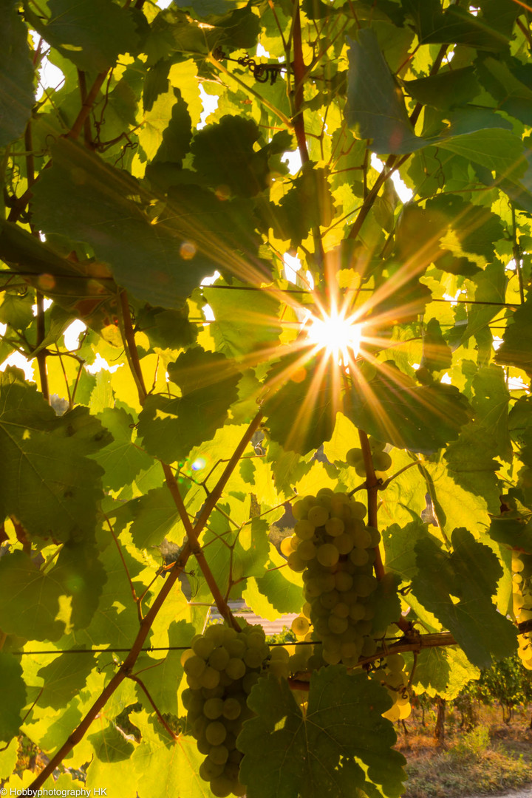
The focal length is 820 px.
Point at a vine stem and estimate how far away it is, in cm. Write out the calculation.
Position in the image: (170, 474)
Edge pixels: (122, 290), (239, 629)
Span in the image = sqrt((239 - 122)**2 + (629 - 290)**2) = 359 px
Physical span ~ 34.5 cm
Distance = focal length * physical span / span in the image = 820 * 34.5 / 359 = 78.8 cm
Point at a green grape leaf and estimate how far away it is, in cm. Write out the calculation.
Position in the image: (118, 226)
Edge pixels: (51, 168), (191, 290)
Span in the image = sqrt((191 - 51)**2 + (290 - 168)**2) = 186 px
Physical span ~ 13.5 cm
Distance = focal length * physical span / span in the image = 820 * 13.5 / 186 = 59.5 cm
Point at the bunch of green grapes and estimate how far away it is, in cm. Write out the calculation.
Position in the image: (335, 574)
Edge pixels: (323, 489), (349, 665)
Span in the image = sqrt((349 - 323)**2 + (665 - 489)**2) = 178 px
Physical span ~ 16.9 cm
Distance = focal length * physical span / span in the image = 820 * 16.9 / 178 = 77.9 cm
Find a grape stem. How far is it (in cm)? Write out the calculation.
Position in the image: (371, 496)
Edge pixels: (361, 429), (380, 578)
Span in the image = sqrt((380 - 361)**2 + (578 - 429)**2) = 150 px
Physical span ~ 14.6 cm
Distance = focal length * physical span / span in the image = 820 * 14.6 / 150 = 79.8 cm
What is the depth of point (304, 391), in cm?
69.2
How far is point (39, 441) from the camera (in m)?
0.688
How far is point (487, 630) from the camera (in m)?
0.735
